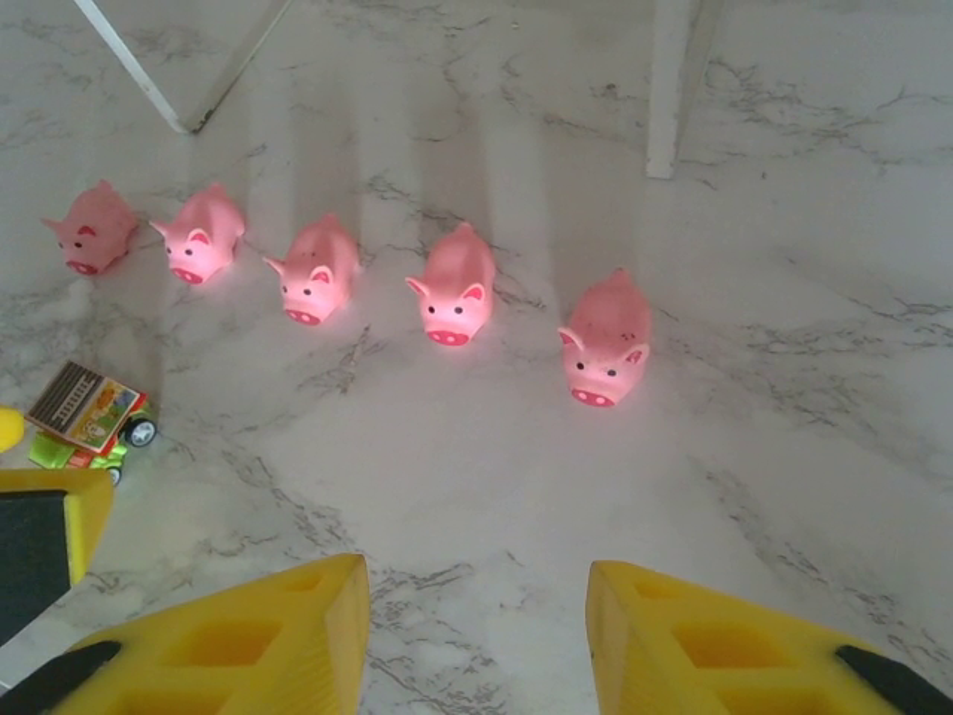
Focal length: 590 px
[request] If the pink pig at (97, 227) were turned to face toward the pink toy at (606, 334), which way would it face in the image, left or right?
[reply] right
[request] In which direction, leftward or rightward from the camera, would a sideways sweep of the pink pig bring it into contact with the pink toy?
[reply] rightward
